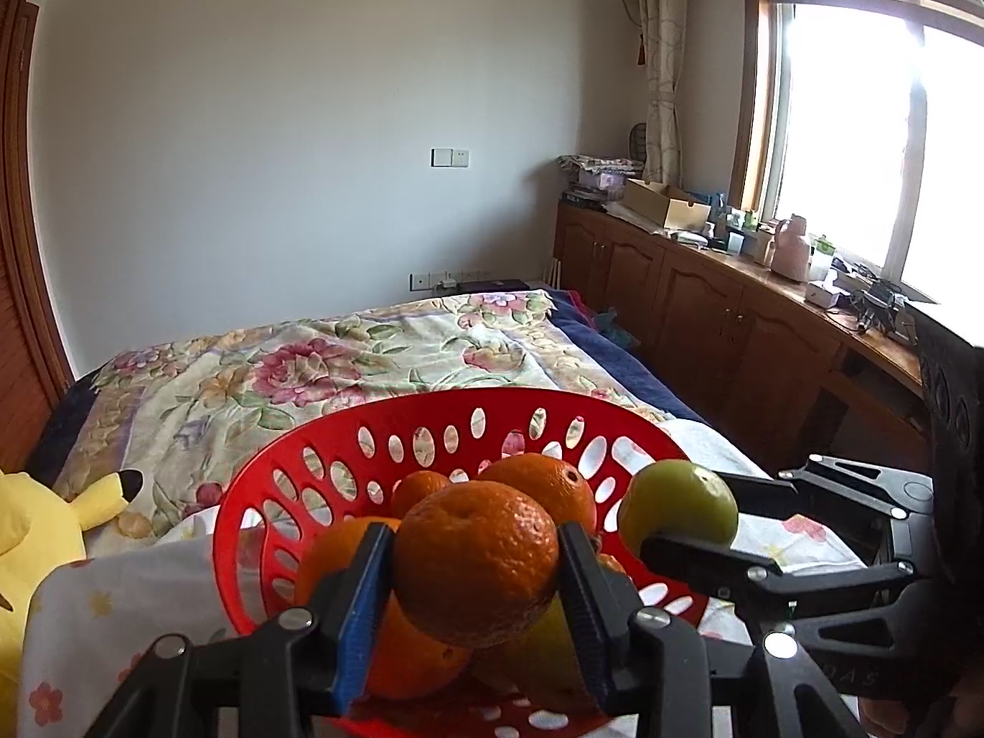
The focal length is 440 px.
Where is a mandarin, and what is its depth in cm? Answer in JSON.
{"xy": [475, 548], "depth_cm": 9.9}
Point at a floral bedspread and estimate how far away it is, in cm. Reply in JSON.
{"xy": [184, 413], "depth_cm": 82.4}
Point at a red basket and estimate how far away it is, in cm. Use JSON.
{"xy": [336, 467], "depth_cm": 27.2}
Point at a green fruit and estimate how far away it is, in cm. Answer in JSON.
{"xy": [679, 497], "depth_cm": 15.6}
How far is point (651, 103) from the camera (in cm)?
152.9
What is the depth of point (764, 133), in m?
1.276
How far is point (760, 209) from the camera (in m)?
1.484
